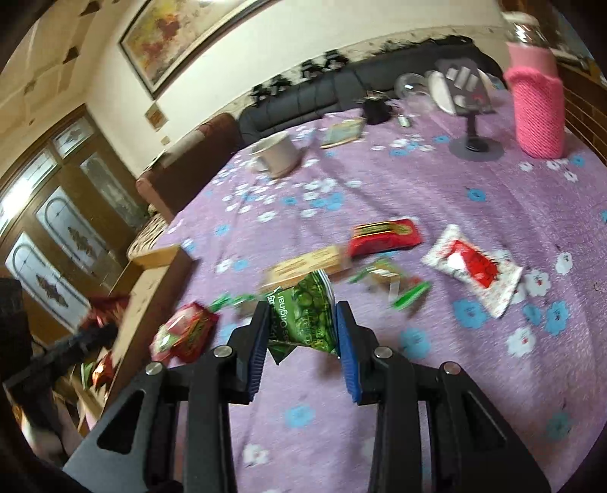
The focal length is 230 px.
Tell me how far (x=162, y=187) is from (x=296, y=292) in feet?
4.744

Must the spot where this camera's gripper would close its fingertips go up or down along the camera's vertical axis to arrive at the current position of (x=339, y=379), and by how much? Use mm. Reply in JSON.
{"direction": "down", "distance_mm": 49}

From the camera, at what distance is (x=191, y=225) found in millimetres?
450

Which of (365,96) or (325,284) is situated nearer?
(325,284)

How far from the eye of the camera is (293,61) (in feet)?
4.018

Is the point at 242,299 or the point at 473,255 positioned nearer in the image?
the point at 473,255

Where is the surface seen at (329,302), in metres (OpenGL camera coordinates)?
(0.015, -0.027, -0.118)

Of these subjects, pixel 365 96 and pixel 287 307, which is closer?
pixel 287 307

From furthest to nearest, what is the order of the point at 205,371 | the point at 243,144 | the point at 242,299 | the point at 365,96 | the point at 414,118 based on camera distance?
the point at 243,144 > the point at 365,96 > the point at 414,118 > the point at 242,299 > the point at 205,371

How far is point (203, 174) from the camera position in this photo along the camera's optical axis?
146.3 cm

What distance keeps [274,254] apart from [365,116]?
353mm

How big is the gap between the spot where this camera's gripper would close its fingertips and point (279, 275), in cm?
8.5

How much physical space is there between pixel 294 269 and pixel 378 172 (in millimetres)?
167

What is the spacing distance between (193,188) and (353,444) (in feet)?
5.258

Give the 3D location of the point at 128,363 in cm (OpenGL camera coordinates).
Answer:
(-21.2, -13.9, -20.2)

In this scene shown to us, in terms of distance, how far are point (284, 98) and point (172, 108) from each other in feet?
4.343

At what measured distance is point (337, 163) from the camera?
336 millimetres

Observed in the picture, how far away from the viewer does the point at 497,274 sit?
0.113 metres

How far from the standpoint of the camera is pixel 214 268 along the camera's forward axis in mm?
298

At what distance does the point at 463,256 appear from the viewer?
0.132 meters

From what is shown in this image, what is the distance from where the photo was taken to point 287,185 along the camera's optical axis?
35.6 cm

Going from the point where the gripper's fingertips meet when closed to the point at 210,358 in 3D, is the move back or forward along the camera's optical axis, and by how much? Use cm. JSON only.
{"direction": "back", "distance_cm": 5.7}

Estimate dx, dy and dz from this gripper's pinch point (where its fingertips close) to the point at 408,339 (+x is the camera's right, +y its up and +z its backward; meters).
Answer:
(0.069, -0.022, -0.003)

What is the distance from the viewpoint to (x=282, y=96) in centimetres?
129.5

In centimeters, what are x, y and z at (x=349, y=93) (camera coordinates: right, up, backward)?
(28.0, 90.2, -110.4)

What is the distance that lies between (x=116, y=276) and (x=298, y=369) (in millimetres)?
3297

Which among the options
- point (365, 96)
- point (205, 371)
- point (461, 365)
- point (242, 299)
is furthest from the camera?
point (365, 96)
